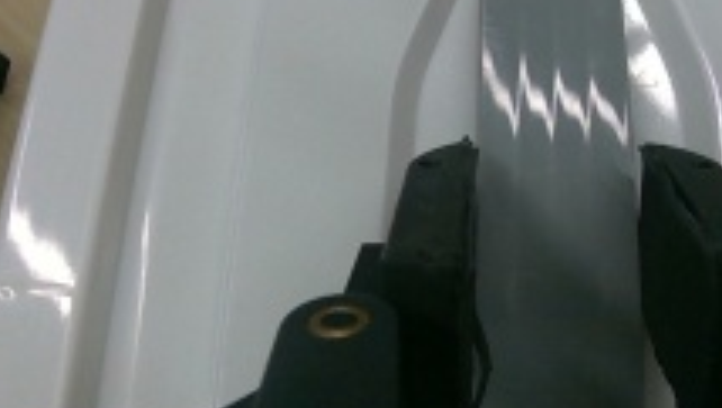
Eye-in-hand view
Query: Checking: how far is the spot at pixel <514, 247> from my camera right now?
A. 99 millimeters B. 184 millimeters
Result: A
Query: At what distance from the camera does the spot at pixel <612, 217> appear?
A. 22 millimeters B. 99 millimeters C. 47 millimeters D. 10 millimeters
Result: B
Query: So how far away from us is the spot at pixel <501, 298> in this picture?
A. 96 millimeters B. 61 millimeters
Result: A
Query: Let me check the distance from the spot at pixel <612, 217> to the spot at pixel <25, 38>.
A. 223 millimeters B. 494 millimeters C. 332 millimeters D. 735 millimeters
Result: C
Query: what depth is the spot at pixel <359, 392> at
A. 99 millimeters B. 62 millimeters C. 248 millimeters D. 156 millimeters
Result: B
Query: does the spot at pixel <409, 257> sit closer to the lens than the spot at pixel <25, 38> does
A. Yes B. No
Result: A
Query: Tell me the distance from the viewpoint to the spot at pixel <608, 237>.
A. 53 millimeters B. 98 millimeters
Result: B
